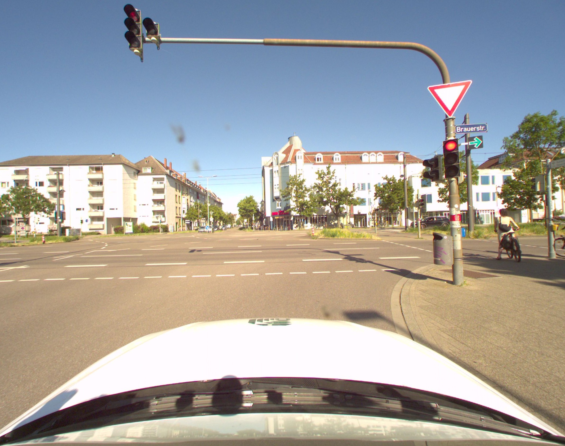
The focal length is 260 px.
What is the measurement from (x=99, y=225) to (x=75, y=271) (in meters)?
53.3

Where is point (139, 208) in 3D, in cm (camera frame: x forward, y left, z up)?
(5920, 3409, 336)

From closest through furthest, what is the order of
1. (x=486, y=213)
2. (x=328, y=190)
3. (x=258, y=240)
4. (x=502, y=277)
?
(x=502, y=277)
(x=258, y=240)
(x=328, y=190)
(x=486, y=213)

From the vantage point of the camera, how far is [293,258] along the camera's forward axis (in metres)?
10.3

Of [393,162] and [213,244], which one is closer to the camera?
[213,244]

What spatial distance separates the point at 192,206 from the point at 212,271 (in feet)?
227

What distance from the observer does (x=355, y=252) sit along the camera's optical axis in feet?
38.7

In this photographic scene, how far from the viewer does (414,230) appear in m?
26.9

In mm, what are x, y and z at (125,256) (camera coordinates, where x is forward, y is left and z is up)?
(12342, 7842, -1631)

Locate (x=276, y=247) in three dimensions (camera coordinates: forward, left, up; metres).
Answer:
(14.75, 0.40, -1.38)

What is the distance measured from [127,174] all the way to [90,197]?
8751 mm

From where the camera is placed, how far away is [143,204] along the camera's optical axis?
5930 cm

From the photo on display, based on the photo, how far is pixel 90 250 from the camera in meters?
15.6

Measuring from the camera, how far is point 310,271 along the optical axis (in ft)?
24.7

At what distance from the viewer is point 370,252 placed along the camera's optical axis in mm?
11905

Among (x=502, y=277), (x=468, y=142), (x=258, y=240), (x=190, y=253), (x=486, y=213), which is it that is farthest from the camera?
(x=486, y=213)

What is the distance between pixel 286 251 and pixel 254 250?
185 centimetres

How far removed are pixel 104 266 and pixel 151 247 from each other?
7.68 meters

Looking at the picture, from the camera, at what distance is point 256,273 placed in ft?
24.9

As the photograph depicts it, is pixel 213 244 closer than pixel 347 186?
Yes

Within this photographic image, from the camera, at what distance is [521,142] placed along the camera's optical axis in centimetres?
1839

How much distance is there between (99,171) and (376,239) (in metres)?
58.7
